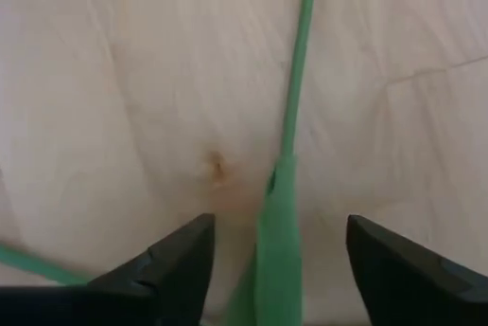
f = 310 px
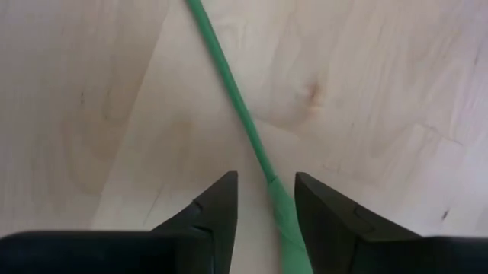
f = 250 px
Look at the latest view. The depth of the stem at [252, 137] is 5 inches.
